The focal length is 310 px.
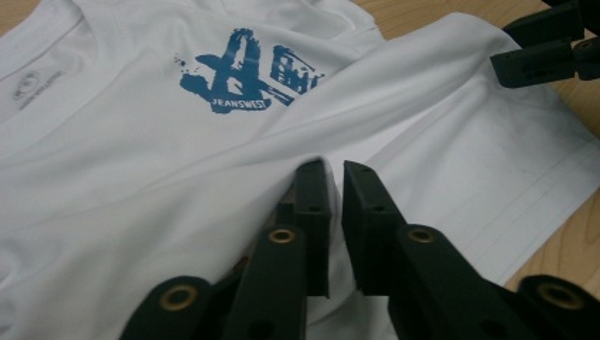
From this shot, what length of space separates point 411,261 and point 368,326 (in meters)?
0.062

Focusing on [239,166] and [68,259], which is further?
[239,166]

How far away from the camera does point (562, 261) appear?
0.543 feet

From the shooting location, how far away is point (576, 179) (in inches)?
7.65

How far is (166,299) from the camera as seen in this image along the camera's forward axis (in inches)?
2.37

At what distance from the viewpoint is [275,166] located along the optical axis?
0.143 meters

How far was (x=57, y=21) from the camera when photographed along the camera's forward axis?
0.178m

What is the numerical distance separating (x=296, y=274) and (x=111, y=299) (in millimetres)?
68

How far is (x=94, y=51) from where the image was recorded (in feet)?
0.567

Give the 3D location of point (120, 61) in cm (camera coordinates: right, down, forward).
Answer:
(-10.1, -6.1, 17.3)

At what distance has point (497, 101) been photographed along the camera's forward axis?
20.9cm

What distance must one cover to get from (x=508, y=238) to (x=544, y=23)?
13.8 centimetres

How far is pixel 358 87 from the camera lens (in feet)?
0.592

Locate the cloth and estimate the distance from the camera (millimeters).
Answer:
[140,176], 135 millimeters

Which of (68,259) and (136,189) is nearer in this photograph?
(68,259)

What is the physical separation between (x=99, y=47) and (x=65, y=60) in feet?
0.061

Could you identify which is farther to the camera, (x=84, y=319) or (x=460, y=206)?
(x=460, y=206)

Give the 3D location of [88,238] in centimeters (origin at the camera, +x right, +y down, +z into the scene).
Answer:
(-6.7, 2.2, 9.7)
